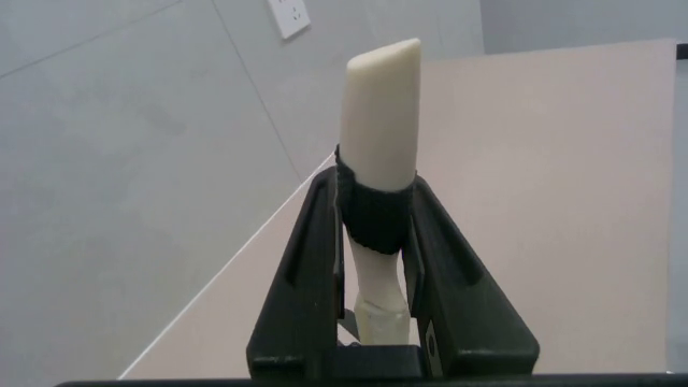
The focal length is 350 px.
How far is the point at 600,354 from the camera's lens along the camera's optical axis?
34.5cm

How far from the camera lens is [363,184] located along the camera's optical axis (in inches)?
3.36

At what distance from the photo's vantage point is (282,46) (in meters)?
0.64

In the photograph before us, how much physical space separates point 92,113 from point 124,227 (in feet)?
0.50

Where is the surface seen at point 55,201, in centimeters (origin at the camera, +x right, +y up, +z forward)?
(-33.9, -0.3, 40.6)

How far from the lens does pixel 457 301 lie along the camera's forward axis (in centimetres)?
6.8

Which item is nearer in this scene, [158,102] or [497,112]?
[158,102]

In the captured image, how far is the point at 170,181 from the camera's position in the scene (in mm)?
513

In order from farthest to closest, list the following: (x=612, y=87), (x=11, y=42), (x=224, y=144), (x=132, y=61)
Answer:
(x=612, y=87) > (x=224, y=144) > (x=132, y=61) > (x=11, y=42)

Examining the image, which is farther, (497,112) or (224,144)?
(497,112)

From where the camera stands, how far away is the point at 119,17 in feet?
1.41

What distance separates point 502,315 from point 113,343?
574 mm

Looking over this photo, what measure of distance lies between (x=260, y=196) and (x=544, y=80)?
28.24 inches

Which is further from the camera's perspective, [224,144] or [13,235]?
[224,144]

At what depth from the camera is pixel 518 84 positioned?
846 millimetres

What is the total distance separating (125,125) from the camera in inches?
17.82

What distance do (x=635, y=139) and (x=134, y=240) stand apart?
0.81 meters

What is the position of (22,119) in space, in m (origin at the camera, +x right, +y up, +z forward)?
(-0.347, 0.086, 0.373)

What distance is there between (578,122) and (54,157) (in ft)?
2.75

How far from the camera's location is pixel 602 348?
348mm

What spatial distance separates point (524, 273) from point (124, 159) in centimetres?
53.9

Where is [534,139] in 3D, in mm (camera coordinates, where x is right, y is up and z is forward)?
(368, 116, 672)

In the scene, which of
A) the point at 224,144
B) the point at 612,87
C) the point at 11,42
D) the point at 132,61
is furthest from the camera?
the point at 612,87
